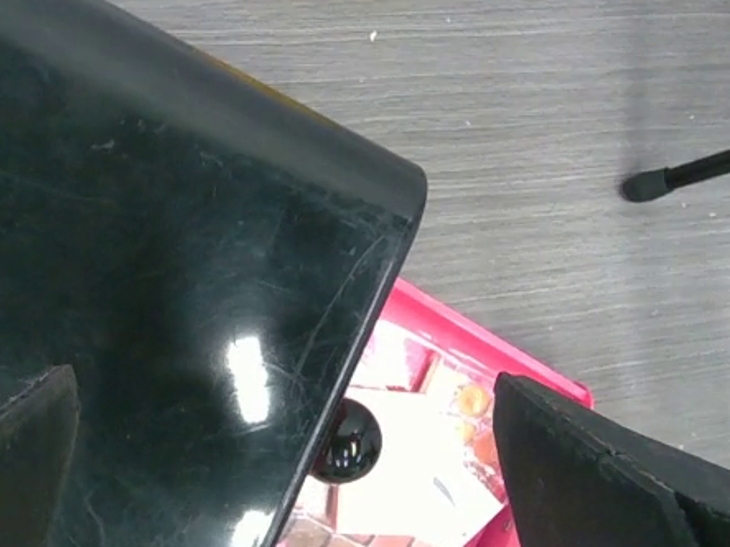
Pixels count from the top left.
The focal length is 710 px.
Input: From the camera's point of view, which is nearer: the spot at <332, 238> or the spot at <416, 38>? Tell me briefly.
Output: Should be the spot at <332, 238>.
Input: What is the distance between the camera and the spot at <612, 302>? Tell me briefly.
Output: Looks like 457 mm.
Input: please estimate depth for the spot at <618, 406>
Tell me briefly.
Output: The depth is 453 mm.
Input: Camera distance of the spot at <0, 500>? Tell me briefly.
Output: Estimated at 104 mm.
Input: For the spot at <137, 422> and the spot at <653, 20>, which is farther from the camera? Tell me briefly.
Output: It's the spot at <653, 20>.
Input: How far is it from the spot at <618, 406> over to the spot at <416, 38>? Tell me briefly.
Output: It comes to 256 mm.
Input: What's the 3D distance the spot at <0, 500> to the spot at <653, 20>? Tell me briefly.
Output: Straight line: 486 mm.
